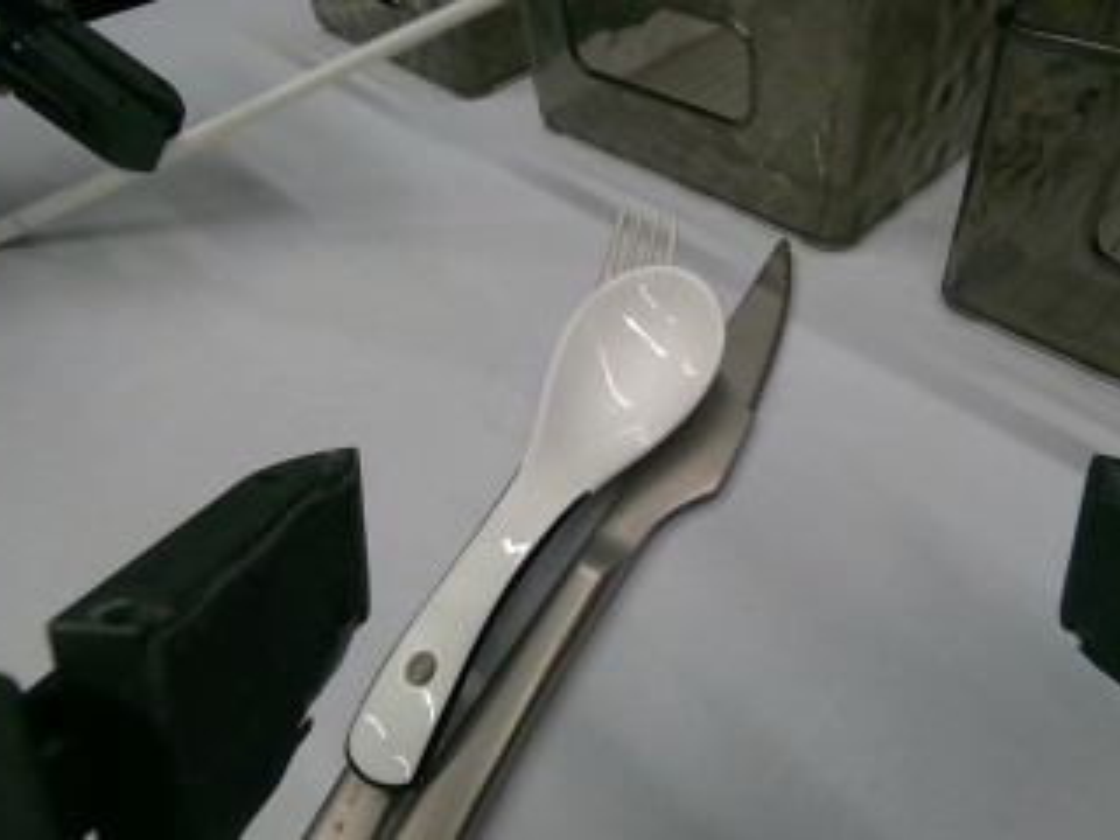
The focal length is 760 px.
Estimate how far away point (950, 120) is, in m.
0.241
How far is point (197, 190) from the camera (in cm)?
30.7
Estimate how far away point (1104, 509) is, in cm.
7.9
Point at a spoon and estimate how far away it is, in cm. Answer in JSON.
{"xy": [635, 365], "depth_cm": 19.1}
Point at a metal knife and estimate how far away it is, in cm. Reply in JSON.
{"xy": [659, 481], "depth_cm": 18.2}
